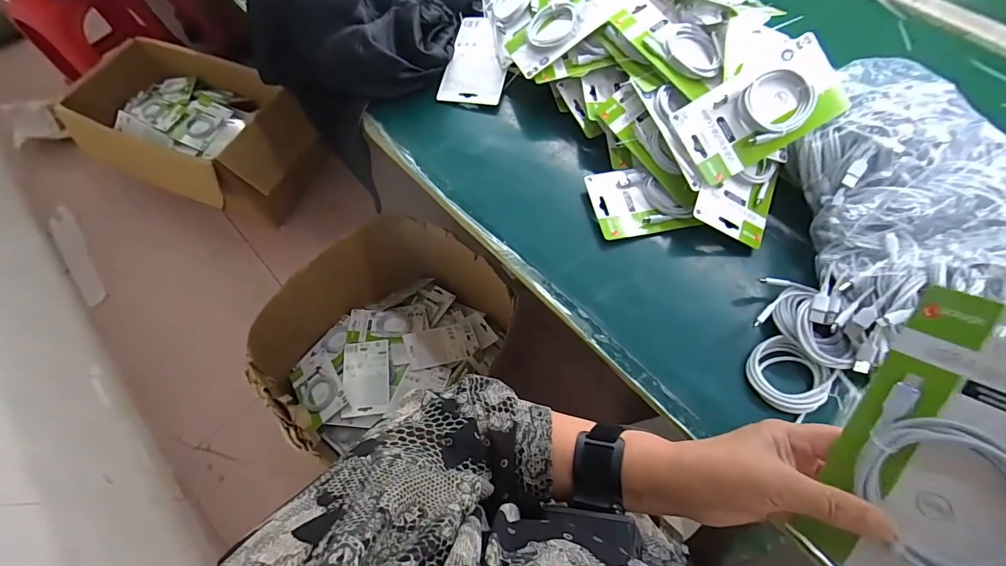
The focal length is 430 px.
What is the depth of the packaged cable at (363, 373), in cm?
97.4
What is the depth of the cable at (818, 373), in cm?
46.2
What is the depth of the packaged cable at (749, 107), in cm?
50.9
